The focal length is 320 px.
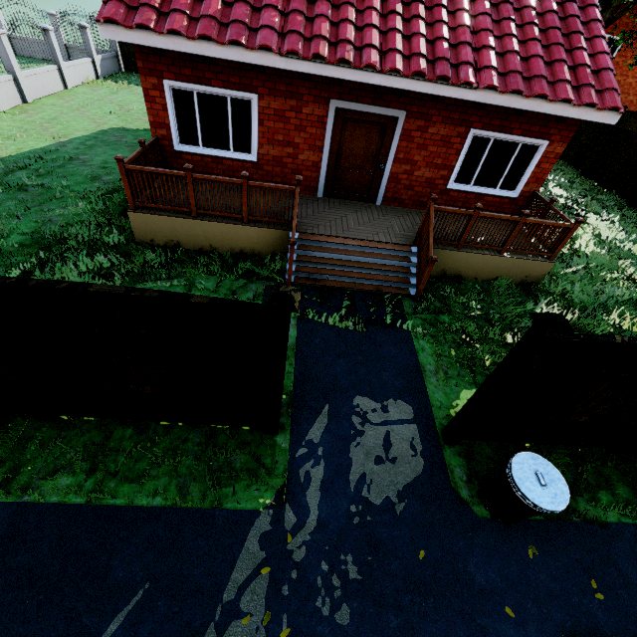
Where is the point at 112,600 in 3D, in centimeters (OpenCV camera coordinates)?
(-207, 284, 320)

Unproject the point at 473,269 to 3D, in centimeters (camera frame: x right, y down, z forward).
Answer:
(385, -123, 793)

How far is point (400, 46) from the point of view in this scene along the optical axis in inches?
251

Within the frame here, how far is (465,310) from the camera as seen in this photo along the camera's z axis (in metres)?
7.18

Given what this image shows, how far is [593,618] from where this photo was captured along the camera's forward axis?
3.62 metres

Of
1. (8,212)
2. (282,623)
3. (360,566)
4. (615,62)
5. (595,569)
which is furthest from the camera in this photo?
(615,62)

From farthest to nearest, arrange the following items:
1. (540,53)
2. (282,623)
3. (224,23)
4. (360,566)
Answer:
1. (540,53)
2. (224,23)
3. (360,566)
4. (282,623)

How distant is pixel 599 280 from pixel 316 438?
921 centimetres

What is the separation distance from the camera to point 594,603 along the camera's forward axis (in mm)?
3723

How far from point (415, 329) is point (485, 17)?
273 inches

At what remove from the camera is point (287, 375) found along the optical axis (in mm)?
5312

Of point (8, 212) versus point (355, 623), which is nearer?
point (355, 623)

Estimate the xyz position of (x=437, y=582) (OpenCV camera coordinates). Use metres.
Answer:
(1.37, 3.04, 3.66)

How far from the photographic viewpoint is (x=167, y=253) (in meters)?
7.37

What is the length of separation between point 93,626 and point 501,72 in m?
10.7

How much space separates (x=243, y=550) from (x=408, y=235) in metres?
6.94

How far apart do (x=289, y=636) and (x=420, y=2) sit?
10.8m

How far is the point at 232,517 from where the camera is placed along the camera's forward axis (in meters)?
3.85

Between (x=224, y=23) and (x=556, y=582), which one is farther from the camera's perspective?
(x=224, y=23)

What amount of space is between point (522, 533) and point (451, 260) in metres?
5.57

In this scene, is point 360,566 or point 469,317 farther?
point 469,317

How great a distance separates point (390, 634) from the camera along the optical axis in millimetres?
3301

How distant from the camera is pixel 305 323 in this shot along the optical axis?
244 inches
